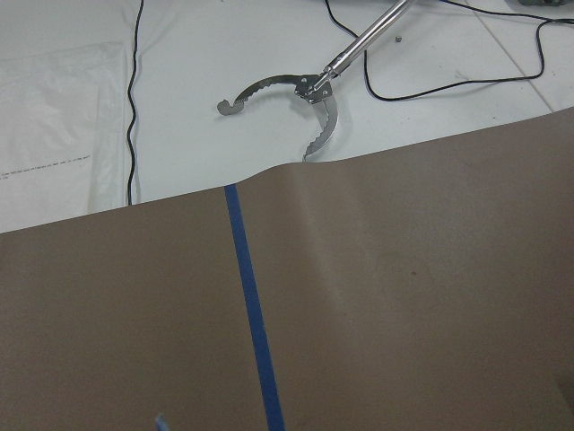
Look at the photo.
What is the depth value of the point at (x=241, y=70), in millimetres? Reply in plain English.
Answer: Estimated at 599 millimetres.
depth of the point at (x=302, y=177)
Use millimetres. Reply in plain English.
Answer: I'd say 357 millimetres.
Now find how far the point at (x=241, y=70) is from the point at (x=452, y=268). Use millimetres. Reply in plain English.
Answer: Around 425 millimetres.
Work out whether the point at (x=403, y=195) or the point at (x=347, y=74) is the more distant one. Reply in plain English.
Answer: The point at (x=347, y=74) is further away.
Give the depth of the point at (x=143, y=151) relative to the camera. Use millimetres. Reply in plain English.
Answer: 528 millimetres from the camera.
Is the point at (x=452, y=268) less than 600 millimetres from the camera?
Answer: Yes
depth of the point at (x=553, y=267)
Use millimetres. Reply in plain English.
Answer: Somewhere near 306 millimetres.
